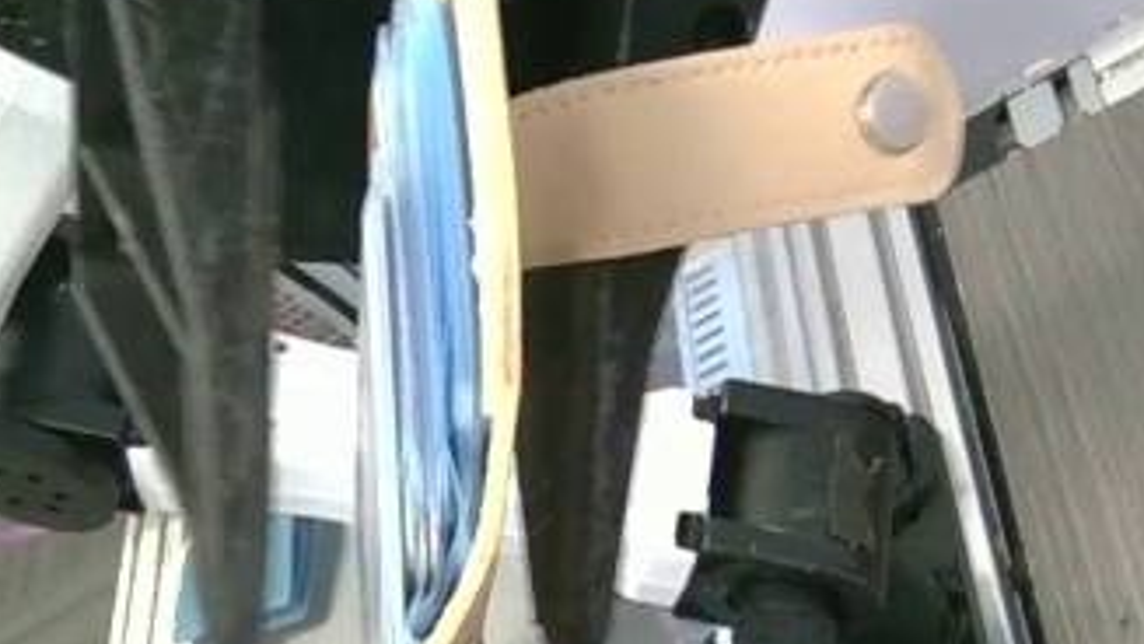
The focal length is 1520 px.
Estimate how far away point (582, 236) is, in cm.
17.8
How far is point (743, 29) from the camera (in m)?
0.19
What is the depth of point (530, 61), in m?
0.21
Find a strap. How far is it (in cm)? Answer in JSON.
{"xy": [792, 131], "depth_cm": 17.2}
